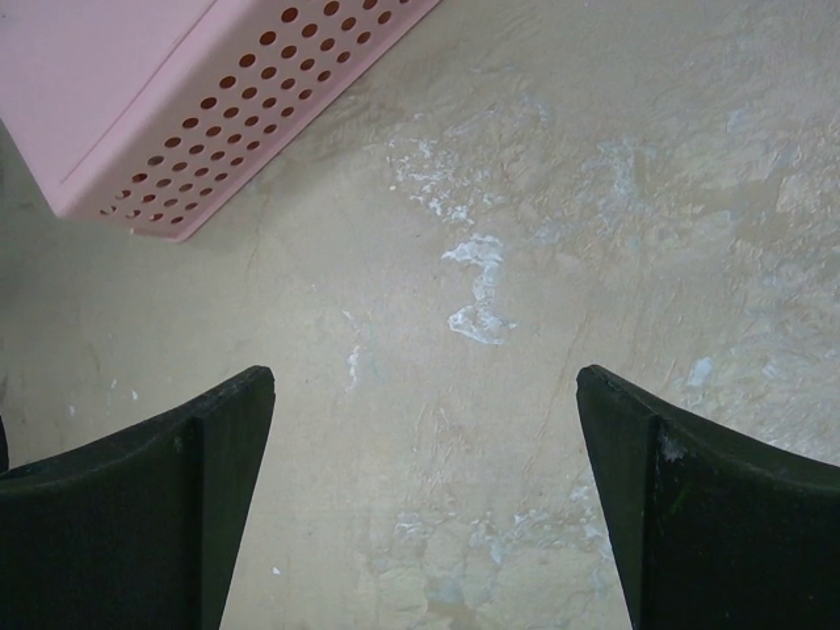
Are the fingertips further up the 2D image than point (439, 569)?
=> yes
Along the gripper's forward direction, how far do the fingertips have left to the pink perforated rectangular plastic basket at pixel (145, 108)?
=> 0.149 m
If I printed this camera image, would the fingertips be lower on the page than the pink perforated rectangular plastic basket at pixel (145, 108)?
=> yes
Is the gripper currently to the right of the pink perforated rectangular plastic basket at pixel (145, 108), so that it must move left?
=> yes
